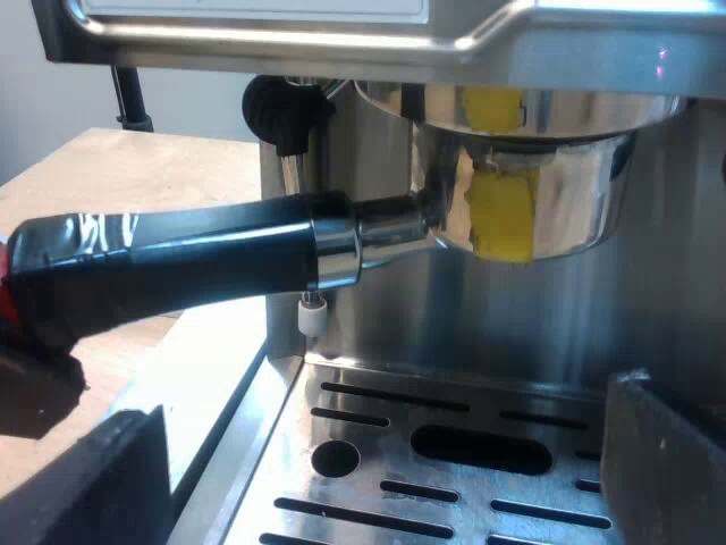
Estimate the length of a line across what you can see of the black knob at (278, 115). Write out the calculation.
Physical size ≈ 2.6 cm
Opposite edges: (260, 140), (303, 84)
Size in the image = √((303 − 260)² + (140 − 84)²) = 71 px
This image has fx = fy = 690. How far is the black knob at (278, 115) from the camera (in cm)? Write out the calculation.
Depth = focal length × physical size / size in the image = 690 × 2.6 / 71 = 25.3 cm
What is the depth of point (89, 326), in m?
0.169
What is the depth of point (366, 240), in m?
0.185
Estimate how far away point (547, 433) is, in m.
0.285
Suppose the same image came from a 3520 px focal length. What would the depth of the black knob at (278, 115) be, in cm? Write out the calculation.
Depth = focal length × physical size / size in the image = 3520 × 2.6 / 71 = 128.9 cm
